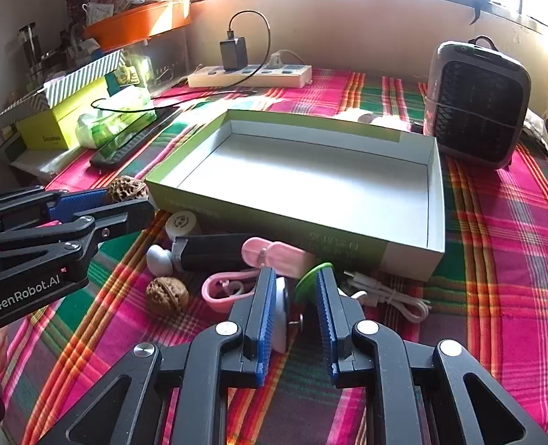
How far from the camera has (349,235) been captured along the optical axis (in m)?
0.16

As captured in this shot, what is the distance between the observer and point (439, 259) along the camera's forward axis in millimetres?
145

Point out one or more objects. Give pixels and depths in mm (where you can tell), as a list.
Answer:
- black heater (477, 105): 199 mm
- white cable (388, 295)
- walnut (127, 188): 147 mm
- pink clip (277, 255): 151 mm
- white panda-faced toy (280, 315)
- white cap (182, 222): 206 mm

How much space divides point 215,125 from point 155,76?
0.41 m

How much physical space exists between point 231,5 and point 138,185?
1.979 ft

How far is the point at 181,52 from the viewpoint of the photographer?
57.7cm

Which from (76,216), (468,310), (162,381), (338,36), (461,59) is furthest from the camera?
(338,36)

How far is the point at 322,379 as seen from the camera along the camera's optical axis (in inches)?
5.34

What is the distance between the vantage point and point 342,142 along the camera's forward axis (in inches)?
10.89

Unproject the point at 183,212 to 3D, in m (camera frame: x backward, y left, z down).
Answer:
(-0.214, 0.073, -0.007)

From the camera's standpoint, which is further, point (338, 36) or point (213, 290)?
point (338, 36)

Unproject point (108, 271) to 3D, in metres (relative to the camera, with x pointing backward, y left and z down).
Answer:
(-0.202, 0.143, 0.044)

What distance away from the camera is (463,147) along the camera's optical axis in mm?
235

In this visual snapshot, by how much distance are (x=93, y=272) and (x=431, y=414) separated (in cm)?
25.2

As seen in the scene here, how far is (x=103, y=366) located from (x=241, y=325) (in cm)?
14.3

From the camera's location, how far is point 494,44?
0.18 m

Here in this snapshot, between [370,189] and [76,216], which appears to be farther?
[370,189]

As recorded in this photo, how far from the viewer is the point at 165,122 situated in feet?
1.22
